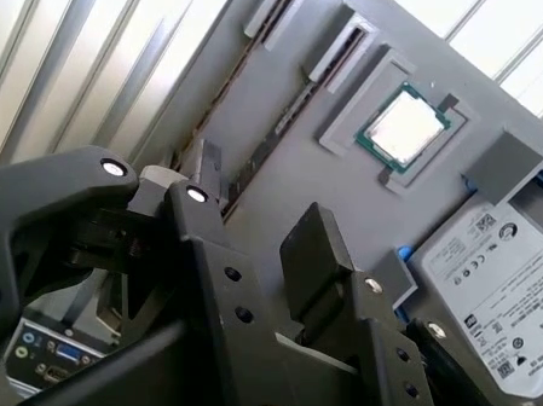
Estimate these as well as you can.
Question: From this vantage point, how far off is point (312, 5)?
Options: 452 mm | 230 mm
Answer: 230 mm

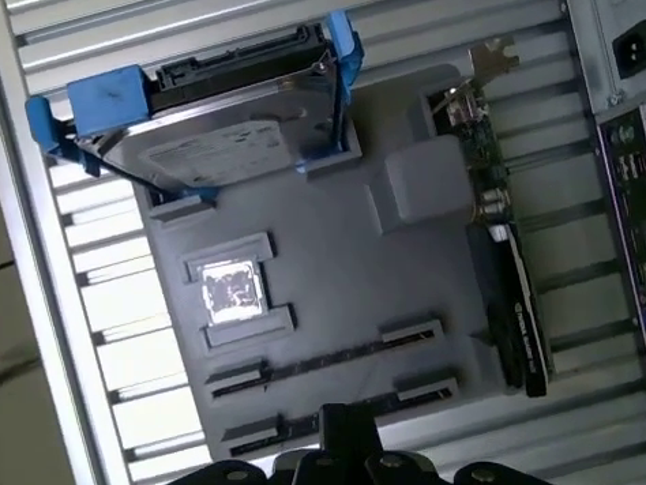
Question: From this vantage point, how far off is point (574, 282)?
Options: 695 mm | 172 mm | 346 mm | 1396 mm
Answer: 346 mm

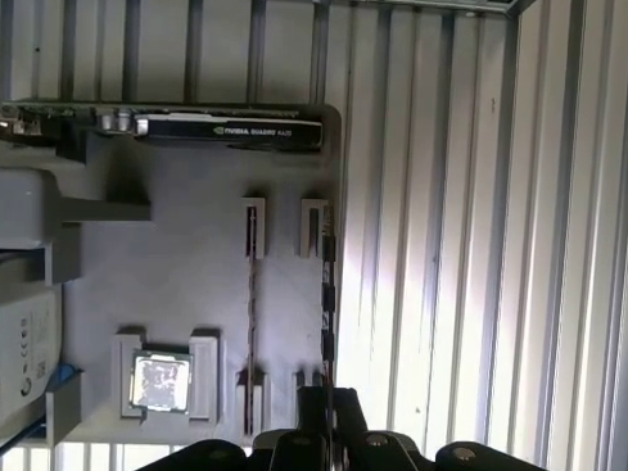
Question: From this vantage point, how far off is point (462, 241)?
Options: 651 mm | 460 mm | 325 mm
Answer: 325 mm

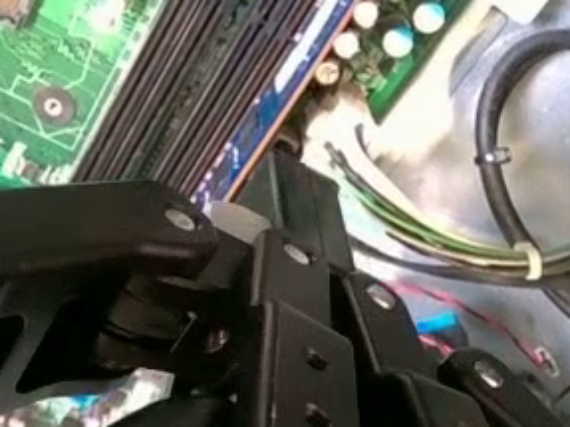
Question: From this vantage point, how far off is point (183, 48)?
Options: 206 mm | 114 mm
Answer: 206 mm

